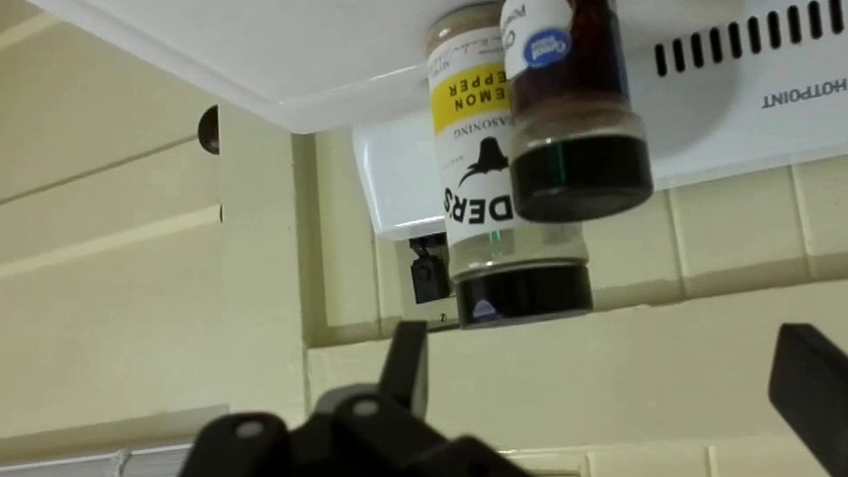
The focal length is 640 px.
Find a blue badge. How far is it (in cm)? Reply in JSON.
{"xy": [549, 43], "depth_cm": 22.0}
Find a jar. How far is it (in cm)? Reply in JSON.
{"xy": [519, 259], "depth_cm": 28.0}
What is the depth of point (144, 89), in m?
0.86
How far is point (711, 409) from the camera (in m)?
0.42
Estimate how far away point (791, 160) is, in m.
0.41
